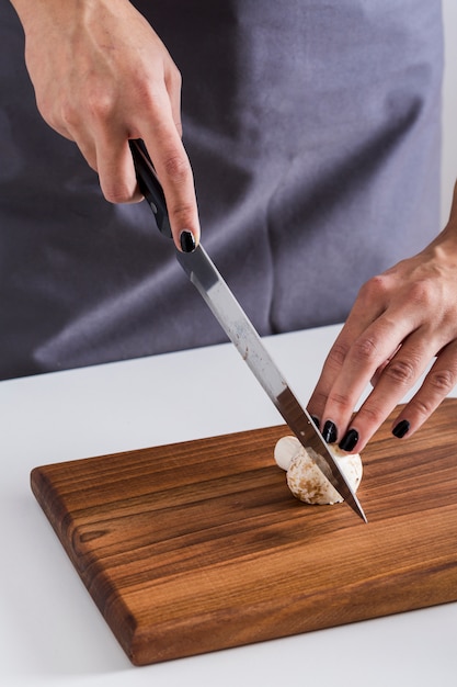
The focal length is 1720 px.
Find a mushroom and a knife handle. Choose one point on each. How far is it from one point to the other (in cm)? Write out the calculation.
Mushroom: pixel (312, 474), depth ≈ 98.6 cm
Knife handle: pixel (150, 186), depth ≈ 97.0 cm
Offset across the image ≈ 18.8 cm
Depth offset = 98.6 − 97.0 = 1.6 cm
Distance = √(offset across the image² + depth offset²) = √(18.8² + 1.6²) = 18.9 cm
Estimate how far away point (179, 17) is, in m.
1.183
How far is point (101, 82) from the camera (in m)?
0.947
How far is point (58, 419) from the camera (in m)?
1.148
